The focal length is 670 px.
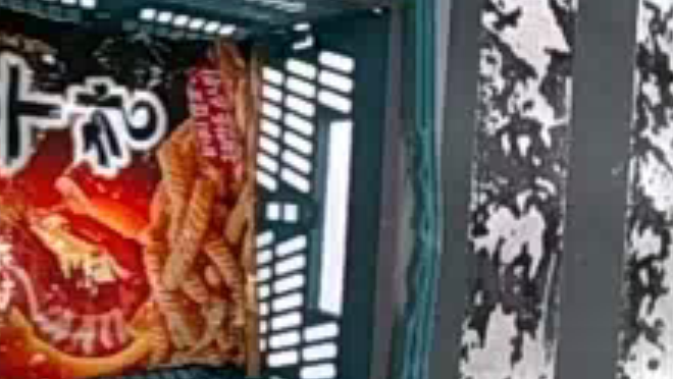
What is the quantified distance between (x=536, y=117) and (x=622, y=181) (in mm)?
475

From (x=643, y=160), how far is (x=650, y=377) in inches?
27.63

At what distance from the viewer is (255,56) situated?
342 mm

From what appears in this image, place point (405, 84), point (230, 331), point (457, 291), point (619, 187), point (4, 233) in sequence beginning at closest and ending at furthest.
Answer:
1. point (4, 233)
2. point (405, 84)
3. point (230, 331)
4. point (457, 291)
5. point (619, 187)

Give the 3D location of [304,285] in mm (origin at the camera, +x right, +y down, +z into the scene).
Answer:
(-16, 45, 315)

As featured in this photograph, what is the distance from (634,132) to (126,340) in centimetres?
219.6

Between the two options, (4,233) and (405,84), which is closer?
(4,233)

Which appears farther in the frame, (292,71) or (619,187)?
(619,187)

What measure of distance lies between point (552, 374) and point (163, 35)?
187.3 centimetres

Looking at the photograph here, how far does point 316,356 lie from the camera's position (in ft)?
1.004

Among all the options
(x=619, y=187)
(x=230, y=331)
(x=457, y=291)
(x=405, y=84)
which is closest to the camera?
(x=405, y=84)

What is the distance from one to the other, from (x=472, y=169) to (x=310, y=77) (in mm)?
1440

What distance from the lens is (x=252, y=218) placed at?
32.6 cm

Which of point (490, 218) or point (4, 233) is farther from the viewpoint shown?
point (490, 218)

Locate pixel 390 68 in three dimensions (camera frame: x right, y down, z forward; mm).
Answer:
(21, -50, 278)

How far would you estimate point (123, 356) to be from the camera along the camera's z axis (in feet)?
0.902

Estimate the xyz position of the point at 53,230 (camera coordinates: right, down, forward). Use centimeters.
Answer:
(-11.5, 1.7, 25.6)

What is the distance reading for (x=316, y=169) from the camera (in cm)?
31.5

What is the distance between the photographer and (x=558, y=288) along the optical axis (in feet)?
6.473

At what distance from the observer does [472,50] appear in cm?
170.8

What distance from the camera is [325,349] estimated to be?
304mm

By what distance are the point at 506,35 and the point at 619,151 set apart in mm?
622

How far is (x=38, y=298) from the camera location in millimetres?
251
